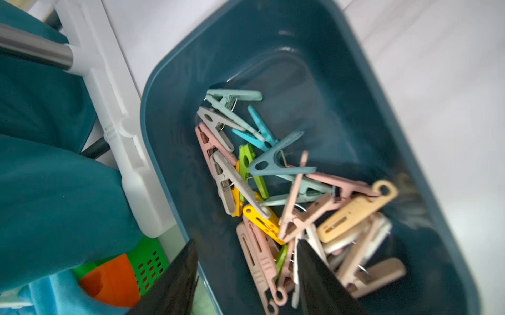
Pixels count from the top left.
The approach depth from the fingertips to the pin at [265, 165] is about 76 millimeters.
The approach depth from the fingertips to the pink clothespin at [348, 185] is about 56 millimeters.
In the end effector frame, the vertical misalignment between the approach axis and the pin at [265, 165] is 5 millimeters up.
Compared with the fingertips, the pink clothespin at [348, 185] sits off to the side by 82 millimeters to the right.
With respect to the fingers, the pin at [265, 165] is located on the right.
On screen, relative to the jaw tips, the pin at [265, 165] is higher.
